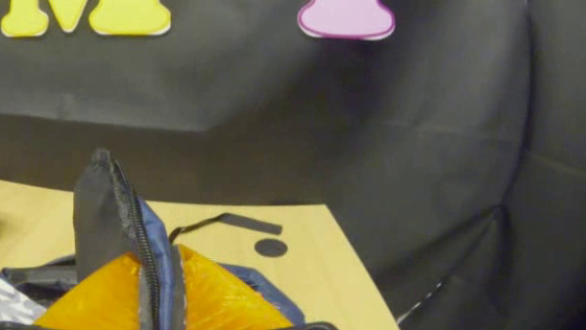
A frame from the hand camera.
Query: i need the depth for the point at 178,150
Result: about 60.2 cm
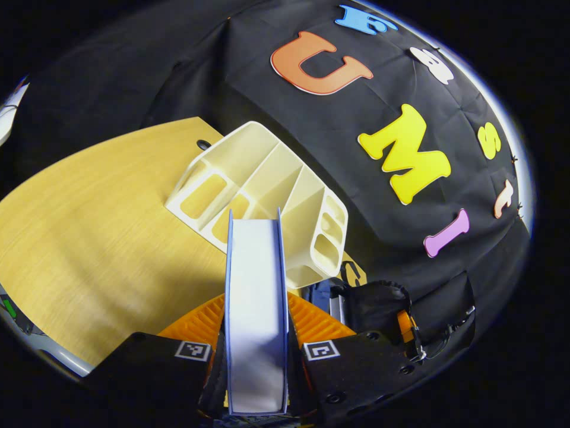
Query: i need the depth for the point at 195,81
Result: about 38.5 cm
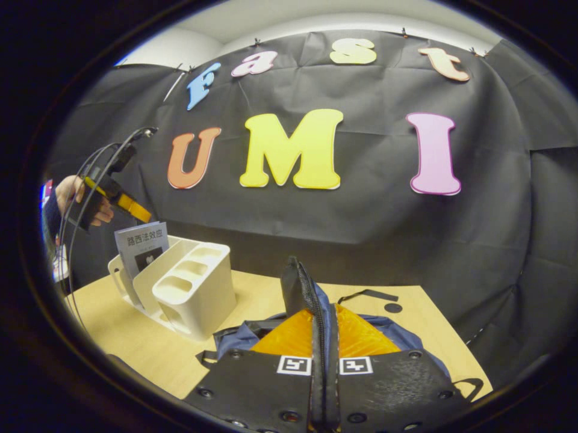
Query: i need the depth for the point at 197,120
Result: about 79.6 cm
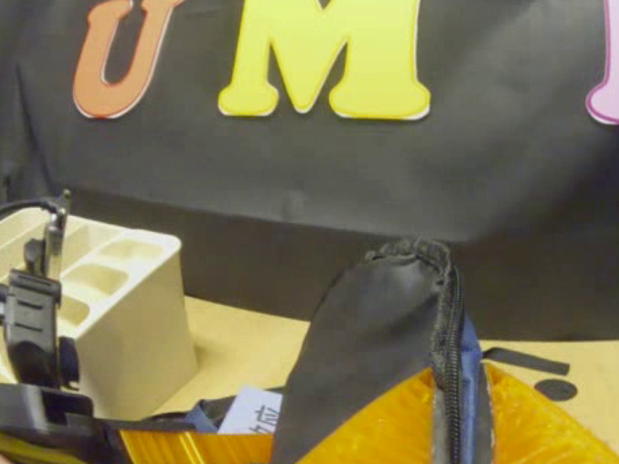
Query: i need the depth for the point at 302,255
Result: about 68.6 cm
